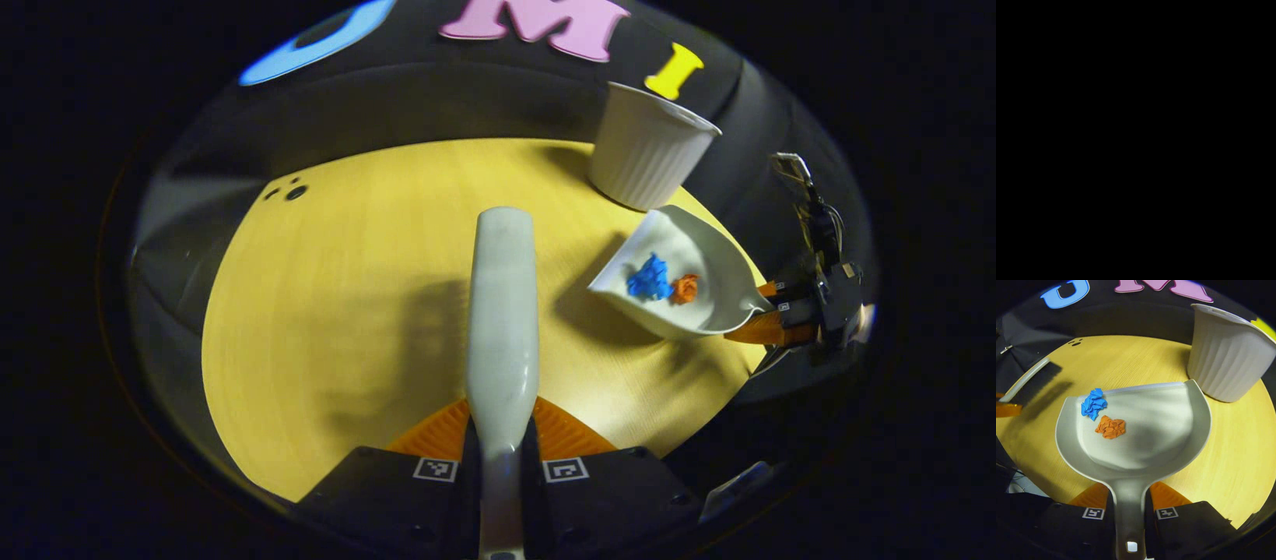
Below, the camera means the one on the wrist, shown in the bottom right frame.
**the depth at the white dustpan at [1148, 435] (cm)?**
16.4 cm.

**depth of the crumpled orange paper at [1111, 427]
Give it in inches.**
6.9 in.

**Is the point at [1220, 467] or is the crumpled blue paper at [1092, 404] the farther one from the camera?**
The crumpled blue paper at [1092, 404].

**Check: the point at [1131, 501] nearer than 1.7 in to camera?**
No.

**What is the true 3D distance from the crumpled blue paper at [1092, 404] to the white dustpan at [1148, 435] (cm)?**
10.2 cm.

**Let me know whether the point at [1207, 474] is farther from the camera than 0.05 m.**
Yes.

